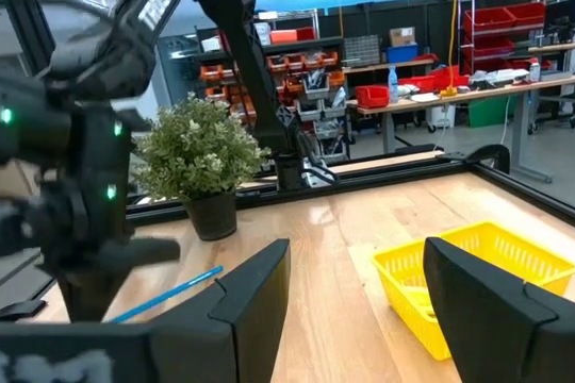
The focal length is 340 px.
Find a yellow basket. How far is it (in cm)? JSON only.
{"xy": [495, 245], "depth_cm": 37.5}
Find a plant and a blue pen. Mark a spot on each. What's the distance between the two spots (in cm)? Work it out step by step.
Plant: at (201, 154), depth ≈ 48.1 cm
Blue pen: at (143, 307), depth ≈ 39.0 cm
Offset in the image plane ≈ 18.9 cm
Depth offset = 48.1 - 39.0 = 9.1 cm
Total distance = sqrt(offset in the image plane^2 + depth offset^2) = sqrt(18.9^2 + 9.1^2) = 21.0 cm
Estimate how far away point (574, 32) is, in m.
3.543
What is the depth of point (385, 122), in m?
2.596
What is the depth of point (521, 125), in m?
2.906
